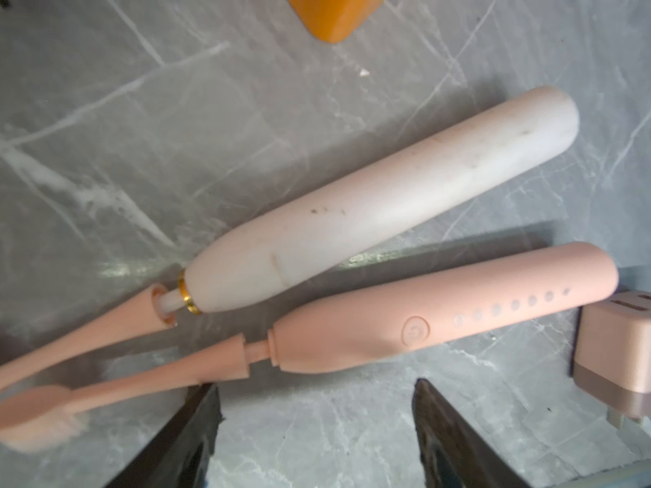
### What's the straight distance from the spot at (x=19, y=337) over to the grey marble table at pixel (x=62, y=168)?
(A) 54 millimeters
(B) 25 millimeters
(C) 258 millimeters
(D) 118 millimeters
(A) 54 millimeters

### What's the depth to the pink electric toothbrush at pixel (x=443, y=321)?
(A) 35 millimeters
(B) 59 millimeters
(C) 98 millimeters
(C) 98 millimeters

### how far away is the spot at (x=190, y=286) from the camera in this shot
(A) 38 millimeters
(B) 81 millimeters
(B) 81 millimeters

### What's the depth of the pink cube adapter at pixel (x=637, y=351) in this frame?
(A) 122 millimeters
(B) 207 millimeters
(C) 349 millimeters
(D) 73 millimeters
(A) 122 millimeters

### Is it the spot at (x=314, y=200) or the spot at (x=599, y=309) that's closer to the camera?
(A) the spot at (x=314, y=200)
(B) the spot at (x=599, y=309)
(A) the spot at (x=314, y=200)

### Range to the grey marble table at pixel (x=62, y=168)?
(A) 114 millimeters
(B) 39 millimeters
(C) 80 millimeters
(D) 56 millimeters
(C) 80 millimeters

